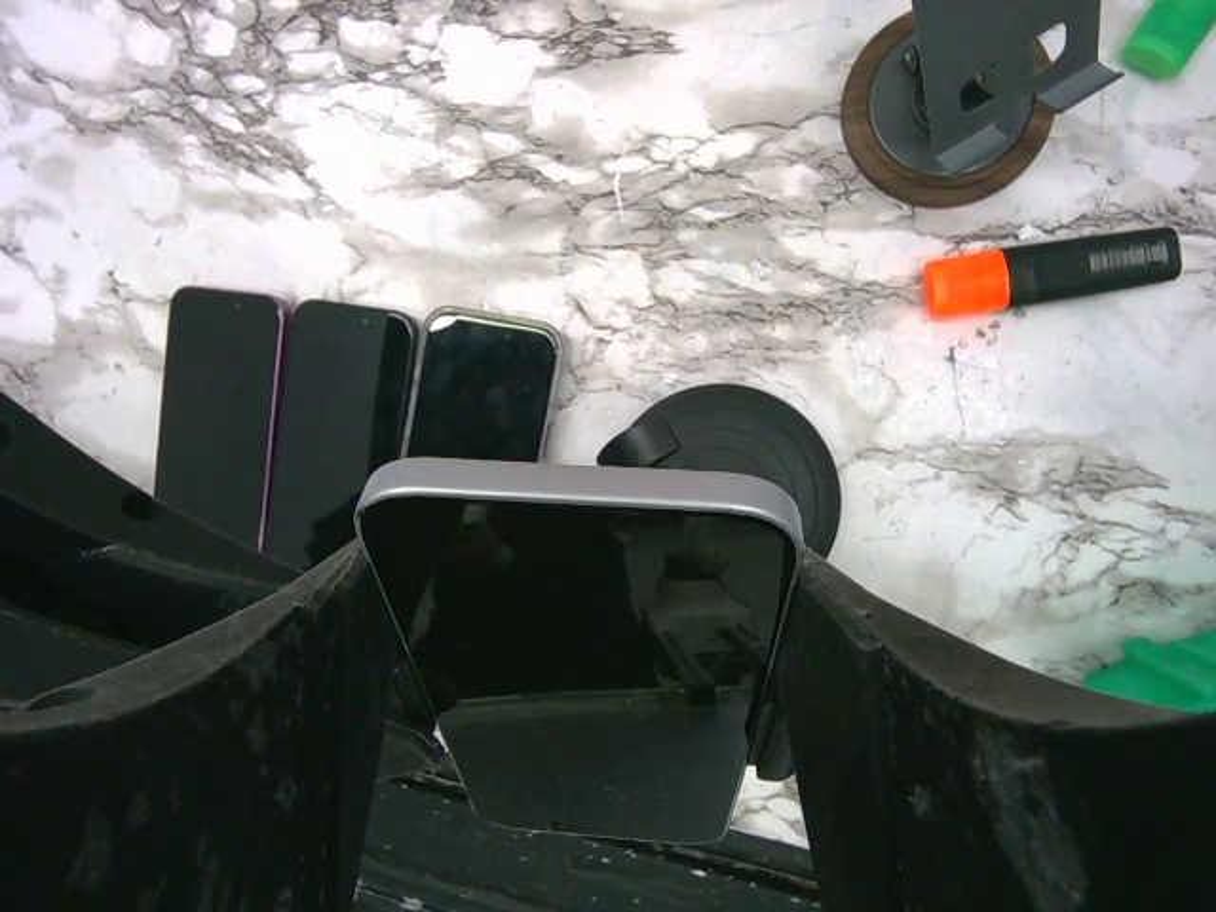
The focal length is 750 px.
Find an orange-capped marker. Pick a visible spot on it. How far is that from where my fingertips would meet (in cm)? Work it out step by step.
Where the fingertips would meet: at (584, 559), depth ≈ 14.9 cm
Orange-capped marker: at (977, 284), depth ≈ 33.0 cm
Ahead = object depth − fingertip depth = 33.0 − 14.9 = 18.1 cm
Right of the fingertips ≈ 16.8 cm
Down from the fingertips ≈ -9.9 cm
Straight-line distance = √(ahead² + right² + down²) = √(18.1² + 16.8² + (-9.9)²) = 26.6 cm
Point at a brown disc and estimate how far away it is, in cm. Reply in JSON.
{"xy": [918, 189], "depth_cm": 34.3}
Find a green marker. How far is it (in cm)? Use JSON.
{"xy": [1171, 37], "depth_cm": 31.6}
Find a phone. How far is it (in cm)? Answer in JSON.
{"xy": [225, 333], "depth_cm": 39.8}
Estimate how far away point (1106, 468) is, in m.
0.34
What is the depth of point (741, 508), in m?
0.11
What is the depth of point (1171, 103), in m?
0.33
